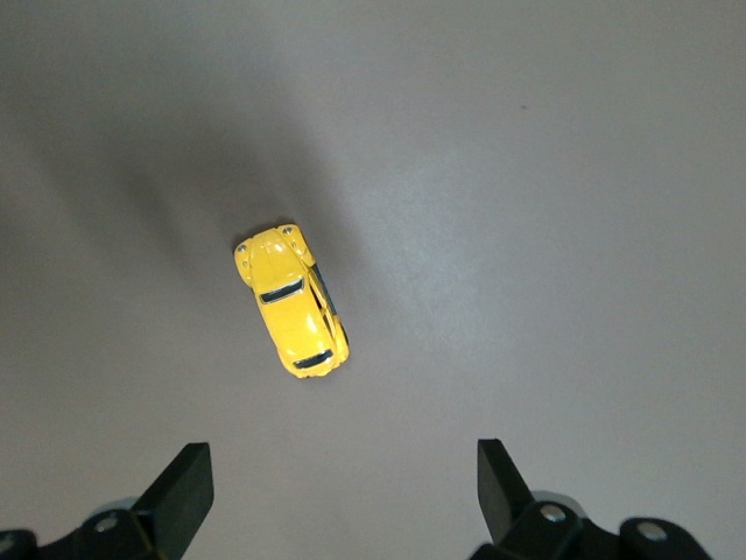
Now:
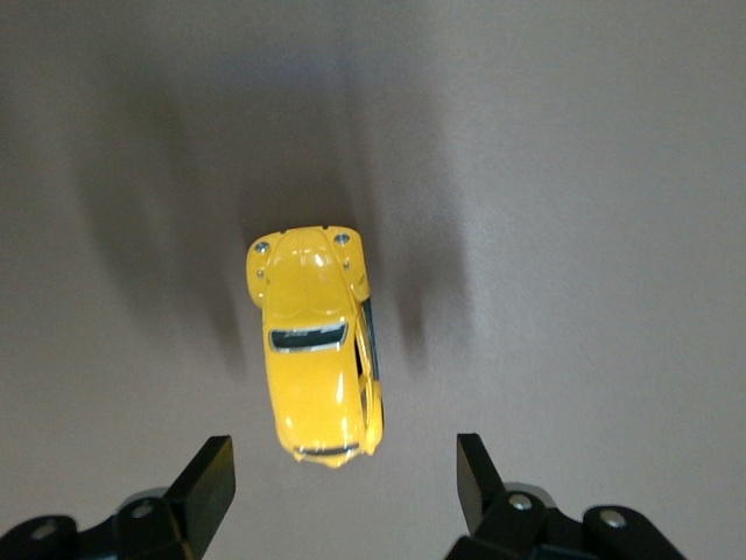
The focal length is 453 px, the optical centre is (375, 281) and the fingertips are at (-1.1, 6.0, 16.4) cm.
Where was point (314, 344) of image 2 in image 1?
[287, 293]
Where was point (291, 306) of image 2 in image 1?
[268, 276]
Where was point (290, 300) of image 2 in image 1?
[267, 273]
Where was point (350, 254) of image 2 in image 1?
[294, 238]
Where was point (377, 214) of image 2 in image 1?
[305, 212]
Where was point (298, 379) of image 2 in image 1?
[283, 316]
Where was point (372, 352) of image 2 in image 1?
[327, 297]
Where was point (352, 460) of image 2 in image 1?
[334, 370]
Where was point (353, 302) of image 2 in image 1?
[304, 266]
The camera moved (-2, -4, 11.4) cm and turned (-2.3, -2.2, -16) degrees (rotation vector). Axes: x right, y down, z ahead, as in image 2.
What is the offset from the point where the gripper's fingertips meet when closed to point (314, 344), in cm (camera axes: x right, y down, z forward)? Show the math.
Match in image 1: (287, 293)
Lens distortion: small
Corrected for the turn = (287, 293) rotated by (2.3, 2.2, 16) degrees = (307, 253)
Parallax in y = 253 - 344 = -91 px
Pixels from centre = 253 - 281 = -28 px
Depth = (focal length * move down - pixels from centre * move ahead) / parallax = (453 * (-4) - (-28) * 11.4) / (-91) = (-1812 - (-319.2)) / (-91) = -1492.8 / (-91) = 16.4 cm
Right of the camera = (x - centre x) * depth / focal length = (314 - 375) * 16.4 / 453 = -2.2 cm
Down from the camera = (y - centre y) * depth / focal length = (344 - 281) * 16.4 / 453 = 2.3 cm
Offset = (right, down, depth) - fingertips = (-2.2, 2.3, 16.4) - (-1.1, 6.0, 16.4) = (-1.1, -3.7, 0.0) cm
Between the fingers? no
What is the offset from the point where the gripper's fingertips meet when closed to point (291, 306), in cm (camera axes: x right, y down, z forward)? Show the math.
Match in image 1: (268, 276)
Lens distortion: small
Corrected for the turn = (268, 276) rotated by (2.3, 2.2, 16) degrees = (294, 231)
Parallax in y = 231 - 306 = -75 px
Pixels from centre = 231 - 281 = -50 px
Depth = (focal length * move down - pixels from centre * move ahead) / parallax = (453 * (-4) - (-50) * 11.4) / (-75) = (-1812 - (-570)) / (-75) = -1242 / (-75) = 16.6 cm
Right of the camera = (x - centre x) * depth / focal length = (291 - 375) * 16.6 / 453 = -3.1 cm
Down from the camera = (y - centre y) * depth / focal length = (306 - 281) * 16.6 / 453 = 0.9 cm
Offset = (right, down, depth) - fingertips = (-3.1, 0.9, 16.6) - (-1.1, 6.0, 16.4) = (-2.0, -5.1, 0.2) cm
Between the fingers? no
